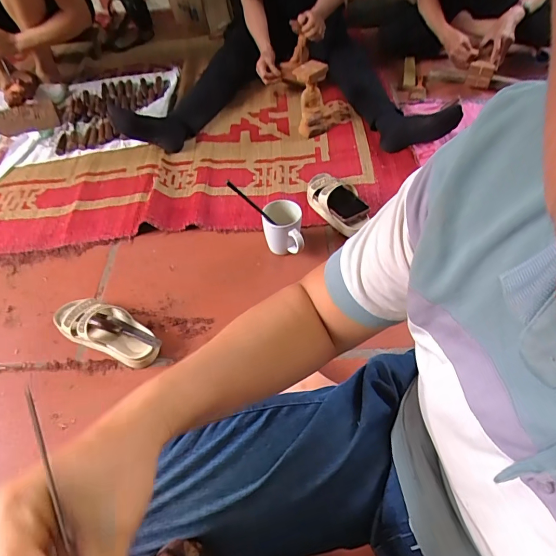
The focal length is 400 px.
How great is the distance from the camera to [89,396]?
712 mm

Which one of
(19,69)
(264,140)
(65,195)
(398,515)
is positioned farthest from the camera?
(19,69)

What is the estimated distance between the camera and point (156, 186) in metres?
1.05

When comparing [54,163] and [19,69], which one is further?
[19,69]

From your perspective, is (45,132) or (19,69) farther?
(19,69)

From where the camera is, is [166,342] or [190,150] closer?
[166,342]

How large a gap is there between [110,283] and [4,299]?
0.711ft

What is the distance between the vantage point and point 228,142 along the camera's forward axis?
119.8cm

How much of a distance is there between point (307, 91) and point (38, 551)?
1.16 meters

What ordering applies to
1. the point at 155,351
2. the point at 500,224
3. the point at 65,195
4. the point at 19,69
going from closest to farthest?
1. the point at 500,224
2. the point at 155,351
3. the point at 65,195
4. the point at 19,69

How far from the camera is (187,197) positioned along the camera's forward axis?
1.06 m

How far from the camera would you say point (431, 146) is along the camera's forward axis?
1065 mm

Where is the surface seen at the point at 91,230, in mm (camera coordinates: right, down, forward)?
(-464, -117, 987)

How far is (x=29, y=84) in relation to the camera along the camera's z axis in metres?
1.28

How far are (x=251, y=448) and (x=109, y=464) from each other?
6.43 inches

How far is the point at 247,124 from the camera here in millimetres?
1250

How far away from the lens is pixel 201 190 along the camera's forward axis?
3.511ft

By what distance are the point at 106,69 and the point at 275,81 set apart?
23.86 inches

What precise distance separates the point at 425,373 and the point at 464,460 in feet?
0.22

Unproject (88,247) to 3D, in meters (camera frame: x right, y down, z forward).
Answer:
(-0.453, -0.072, 0.947)

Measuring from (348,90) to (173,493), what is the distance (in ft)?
3.93

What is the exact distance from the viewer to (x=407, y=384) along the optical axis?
0.44 metres

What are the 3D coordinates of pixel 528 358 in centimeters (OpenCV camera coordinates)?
(11.4, 3.7, 18.1)
